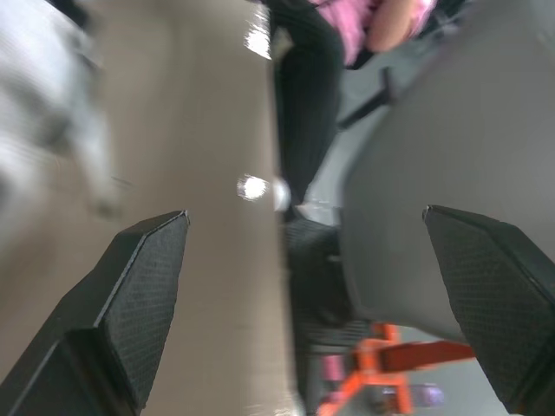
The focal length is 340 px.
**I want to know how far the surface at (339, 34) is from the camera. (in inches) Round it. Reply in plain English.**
From the viewpoint of this photo, the surface at (339, 34) is 32 in away.

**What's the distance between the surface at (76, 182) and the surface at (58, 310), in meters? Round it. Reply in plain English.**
Measured in 3D, the distance from the surface at (76, 182) to the surface at (58, 310) is 0.10 m.

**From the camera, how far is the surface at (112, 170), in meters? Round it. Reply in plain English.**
The surface at (112, 170) sits 0.16 m from the camera.

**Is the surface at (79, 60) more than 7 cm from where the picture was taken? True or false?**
True.

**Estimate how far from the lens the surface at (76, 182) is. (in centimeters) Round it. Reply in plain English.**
The surface at (76, 182) lies at roughly 15 cm from the camera.

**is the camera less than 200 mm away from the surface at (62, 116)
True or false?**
True.

